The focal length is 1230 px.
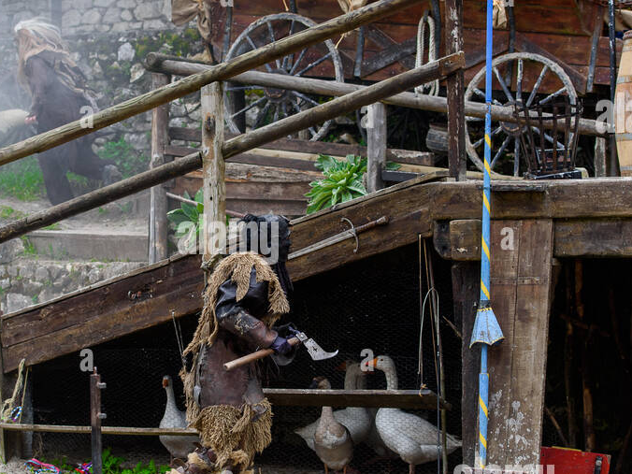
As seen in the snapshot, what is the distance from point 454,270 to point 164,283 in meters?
1.78

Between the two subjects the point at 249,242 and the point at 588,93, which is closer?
the point at 249,242

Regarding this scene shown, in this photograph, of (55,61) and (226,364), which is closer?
(226,364)

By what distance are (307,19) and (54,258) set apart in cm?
328

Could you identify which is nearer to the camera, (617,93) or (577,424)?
(617,93)

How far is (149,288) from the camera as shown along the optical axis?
7.36 meters

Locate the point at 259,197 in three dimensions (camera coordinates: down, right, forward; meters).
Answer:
(-0.31, -0.44, 9.60)

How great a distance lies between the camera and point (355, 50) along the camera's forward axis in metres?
10.3

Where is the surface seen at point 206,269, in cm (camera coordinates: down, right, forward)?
(18, -60, 670)

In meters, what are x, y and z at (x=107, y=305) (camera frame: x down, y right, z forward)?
(0.42, -1.28, 7.45)

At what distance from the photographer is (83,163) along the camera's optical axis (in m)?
12.6

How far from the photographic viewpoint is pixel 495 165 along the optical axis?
9.56 metres

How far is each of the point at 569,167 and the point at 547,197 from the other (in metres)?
0.83

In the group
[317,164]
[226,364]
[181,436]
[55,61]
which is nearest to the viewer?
[226,364]

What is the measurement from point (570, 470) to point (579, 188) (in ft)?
4.77

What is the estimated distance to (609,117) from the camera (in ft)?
32.1

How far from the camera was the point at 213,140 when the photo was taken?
274 inches

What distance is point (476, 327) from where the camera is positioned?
624 cm

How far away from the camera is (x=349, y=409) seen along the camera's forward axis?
806 centimetres

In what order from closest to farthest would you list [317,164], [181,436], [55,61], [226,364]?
1. [226,364]
2. [181,436]
3. [317,164]
4. [55,61]

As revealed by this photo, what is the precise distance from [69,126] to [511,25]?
3.77m

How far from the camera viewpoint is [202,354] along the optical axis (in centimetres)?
601

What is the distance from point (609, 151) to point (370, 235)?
234 centimetres
